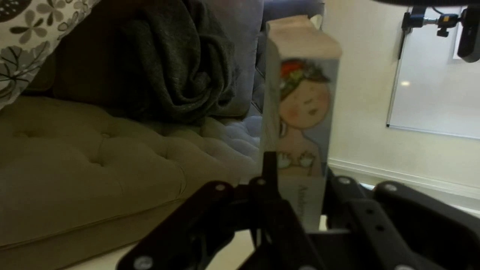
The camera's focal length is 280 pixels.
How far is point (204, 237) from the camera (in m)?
0.097
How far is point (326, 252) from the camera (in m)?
0.086
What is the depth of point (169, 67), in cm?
69.7
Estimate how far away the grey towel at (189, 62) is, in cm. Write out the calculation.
True size ≈ 30.6 cm
Endpoints: (120, 62), (234, 62)
Apparent size = 234 - 120 = 114 px
Distance from the camera = focal length * true size / apparent size = 280 * 30.6 / 114 = 75.2 cm
